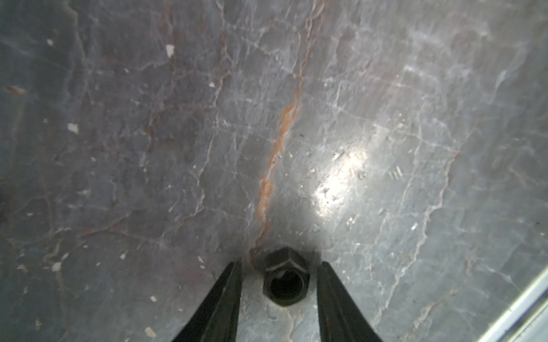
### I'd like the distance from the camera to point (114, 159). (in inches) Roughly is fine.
3 in

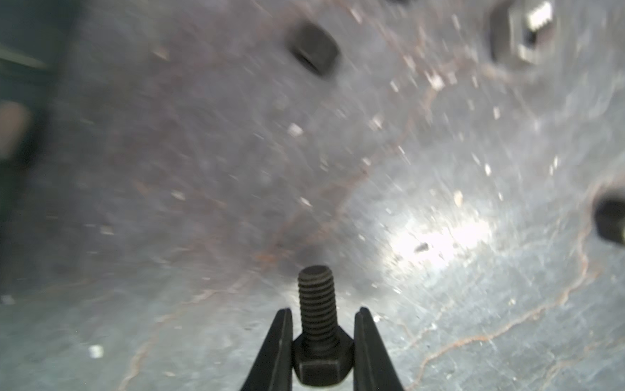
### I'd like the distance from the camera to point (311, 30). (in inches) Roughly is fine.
4 in

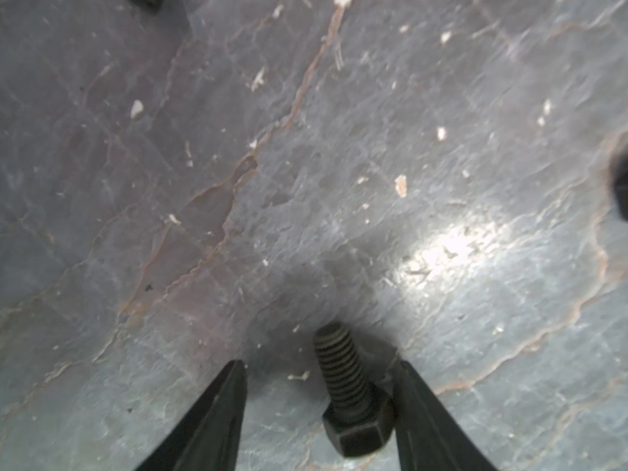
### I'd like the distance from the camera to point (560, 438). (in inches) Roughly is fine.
4 in

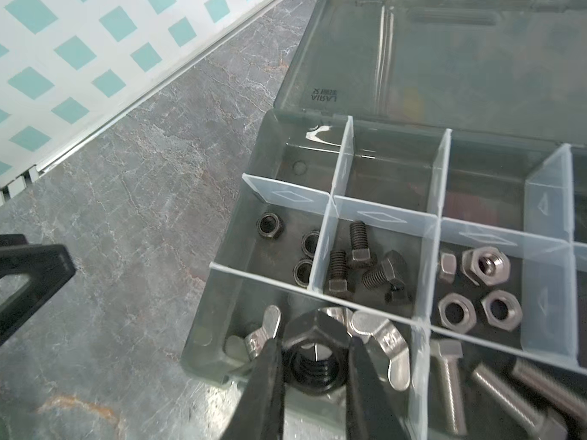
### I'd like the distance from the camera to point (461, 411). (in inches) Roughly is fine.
7 in

